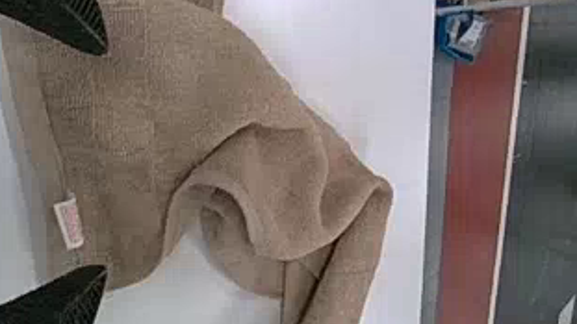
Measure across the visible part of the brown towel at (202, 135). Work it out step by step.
Physical size ≈ 17.3 cm
Edges: (134, 282), (247, 39)
Size in the image = √((247 - 134)² + (282 - 39)²) = 268 px
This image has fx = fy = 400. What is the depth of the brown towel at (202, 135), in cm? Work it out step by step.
Depth = focal length × physical size / size in the image = 400 × 17.3 / 268 = 25.8 cm
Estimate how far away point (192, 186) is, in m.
0.250
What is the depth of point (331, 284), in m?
0.342
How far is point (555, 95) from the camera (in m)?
3.191
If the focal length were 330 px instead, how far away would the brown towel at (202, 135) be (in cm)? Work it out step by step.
Depth = focal length × physical size / size in the image = 330 × 17.3 / 268 = 21.3 cm
